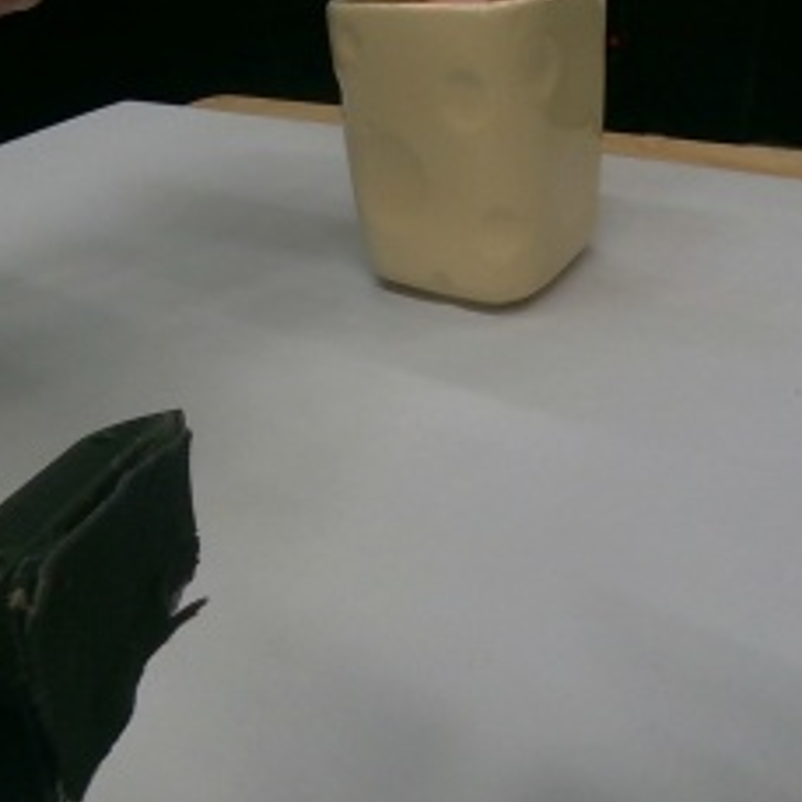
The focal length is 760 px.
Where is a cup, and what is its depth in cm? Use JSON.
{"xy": [471, 141], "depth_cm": 25.8}
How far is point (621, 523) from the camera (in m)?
0.206
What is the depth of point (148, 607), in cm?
8.0
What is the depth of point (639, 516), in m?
0.207
